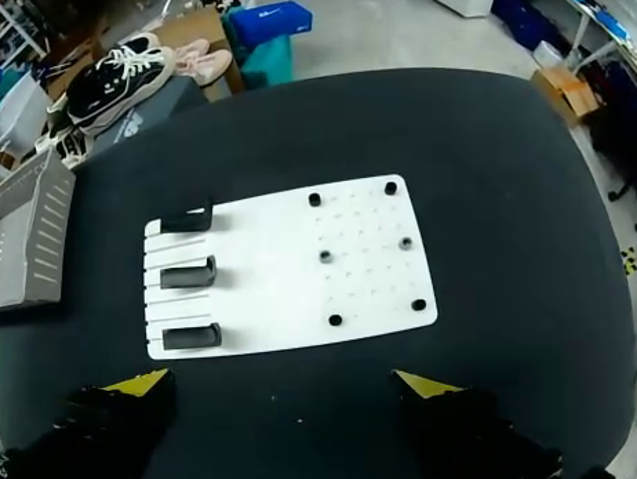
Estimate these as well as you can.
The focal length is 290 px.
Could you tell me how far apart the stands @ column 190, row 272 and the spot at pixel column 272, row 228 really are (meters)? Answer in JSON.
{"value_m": 0.092}

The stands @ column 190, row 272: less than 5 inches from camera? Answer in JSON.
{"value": false}

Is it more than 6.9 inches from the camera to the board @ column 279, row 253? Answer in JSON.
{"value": true}

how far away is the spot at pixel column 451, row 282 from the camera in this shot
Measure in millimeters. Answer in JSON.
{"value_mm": 275}

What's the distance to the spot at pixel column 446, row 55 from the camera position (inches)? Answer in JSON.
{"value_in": 56.9}

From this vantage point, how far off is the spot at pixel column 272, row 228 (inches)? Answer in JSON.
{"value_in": 11.5}

